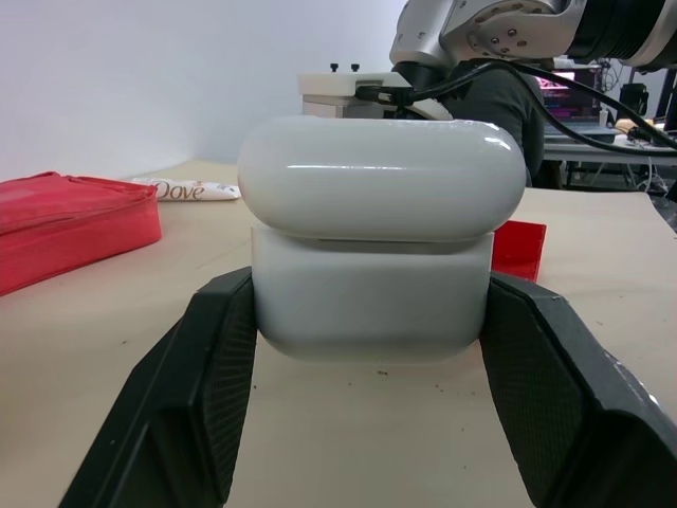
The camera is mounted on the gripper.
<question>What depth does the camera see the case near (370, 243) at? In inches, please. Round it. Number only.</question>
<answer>3</answer>
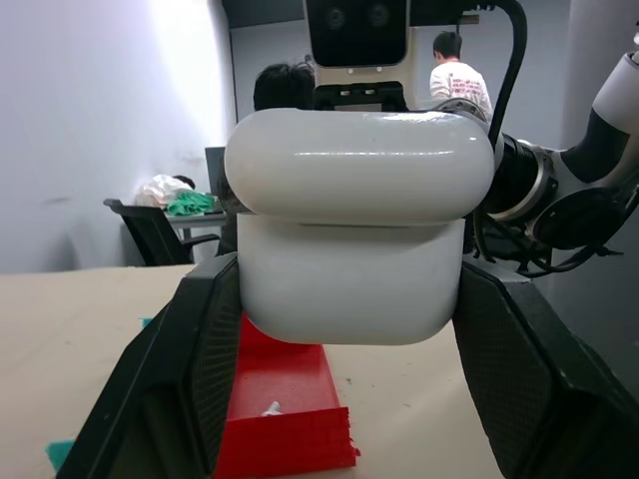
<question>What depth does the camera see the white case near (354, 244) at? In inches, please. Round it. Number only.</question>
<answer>3</answer>
